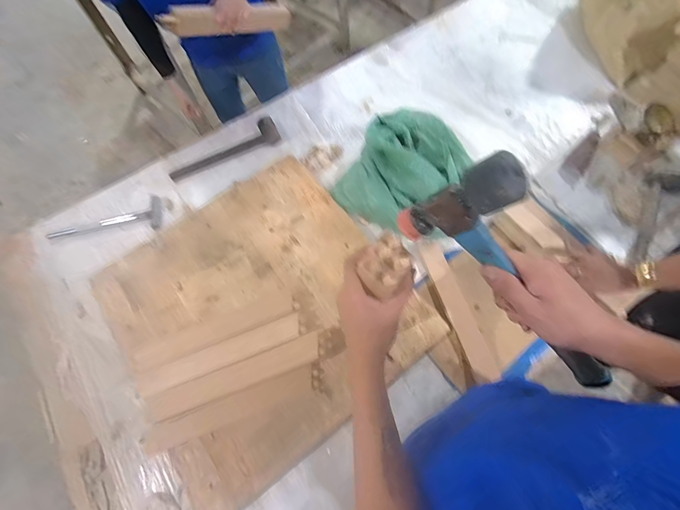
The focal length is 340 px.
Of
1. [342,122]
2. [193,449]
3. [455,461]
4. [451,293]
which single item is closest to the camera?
[455,461]

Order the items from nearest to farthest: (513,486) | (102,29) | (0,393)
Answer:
(513,486) → (0,393) → (102,29)

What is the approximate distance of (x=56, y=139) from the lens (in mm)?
1984

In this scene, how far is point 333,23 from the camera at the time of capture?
2137 mm

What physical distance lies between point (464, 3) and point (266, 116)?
87.7cm

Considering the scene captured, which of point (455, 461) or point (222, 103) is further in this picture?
point (222, 103)

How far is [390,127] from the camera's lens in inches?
34.64

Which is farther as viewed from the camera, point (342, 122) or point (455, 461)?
point (342, 122)

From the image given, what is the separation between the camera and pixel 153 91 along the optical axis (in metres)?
1.995

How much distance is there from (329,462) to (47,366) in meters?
0.645

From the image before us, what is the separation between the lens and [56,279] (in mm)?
804

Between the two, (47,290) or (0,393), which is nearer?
(47,290)

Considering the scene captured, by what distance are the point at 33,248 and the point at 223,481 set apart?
2.370 feet

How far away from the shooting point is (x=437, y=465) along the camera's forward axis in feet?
1.352

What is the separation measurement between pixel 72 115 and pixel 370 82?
201.4 cm

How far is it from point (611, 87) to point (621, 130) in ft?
0.766

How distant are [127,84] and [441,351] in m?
2.632

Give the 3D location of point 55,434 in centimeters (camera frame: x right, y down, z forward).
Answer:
(-57.3, 36.1, 68.0)

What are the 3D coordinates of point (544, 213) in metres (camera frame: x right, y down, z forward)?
(0.490, -0.101, 0.811)

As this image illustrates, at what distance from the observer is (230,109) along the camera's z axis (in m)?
1.436

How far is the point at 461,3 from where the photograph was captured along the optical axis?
123.6 centimetres

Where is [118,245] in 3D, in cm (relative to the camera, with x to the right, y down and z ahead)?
(-55.3, -2.4, 84.3)

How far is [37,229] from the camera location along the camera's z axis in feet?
2.825
